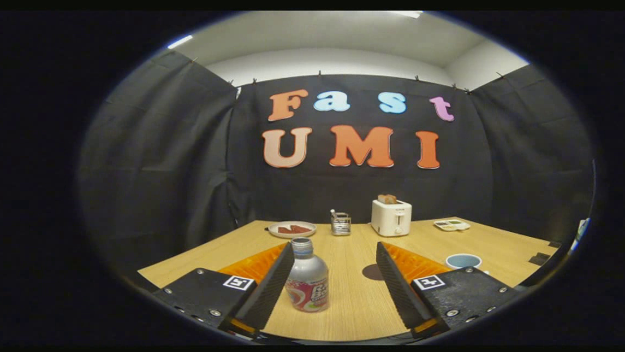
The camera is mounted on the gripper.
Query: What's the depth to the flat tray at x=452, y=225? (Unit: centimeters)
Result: 57.3 cm.
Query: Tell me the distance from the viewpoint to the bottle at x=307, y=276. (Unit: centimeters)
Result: 20.6 cm.
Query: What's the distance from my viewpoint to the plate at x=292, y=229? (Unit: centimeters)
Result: 74.8 cm.
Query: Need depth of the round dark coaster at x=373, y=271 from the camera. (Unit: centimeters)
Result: 34.0 cm.
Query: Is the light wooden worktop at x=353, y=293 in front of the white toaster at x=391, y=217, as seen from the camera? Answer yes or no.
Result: Yes.
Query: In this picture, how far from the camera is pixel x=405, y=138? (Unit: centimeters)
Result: 91.8 cm.
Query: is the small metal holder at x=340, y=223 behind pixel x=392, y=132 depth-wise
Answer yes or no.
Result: No.
